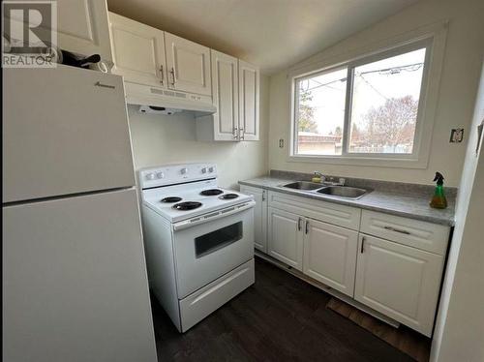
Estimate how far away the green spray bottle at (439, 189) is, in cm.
136.4
